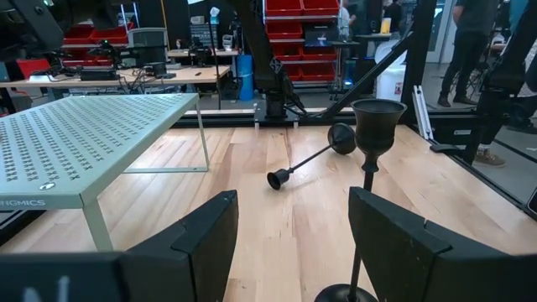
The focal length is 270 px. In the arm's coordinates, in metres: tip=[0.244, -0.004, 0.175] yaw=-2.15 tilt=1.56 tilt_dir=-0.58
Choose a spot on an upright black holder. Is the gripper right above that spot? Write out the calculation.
Upright black holder: at (368, 168)
Spot straight below the gripper: below the picture
Error right in the picture ≈ 0.052 m
Error up in the picture ≈ 0.064 m
Picture right, in the arm's axes = (cos(yaw), sin(yaw)) = (cos(-2.15), sin(-2.15)) = (-0.547, -0.837)
Picture up, in the arm's axes = (-sin(yaw), cos(yaw)) = (0.837, -0.547)
Move = error right * picture right + error up * picture up = 0.052 * (-0.547, -0.837) + 0.064 * (0.837, -0.547) = (0.025, -0.079) m
Target = tip + move = (0.244, -0.004) + (0.025, -0.079) = (0.269, -0.083) m
Distance to move = sqrt(0.025^2 + (-0.079)^2) = 0.083 m
Lined up (within 0.02 m)? 0.083 >= 0.02, so no
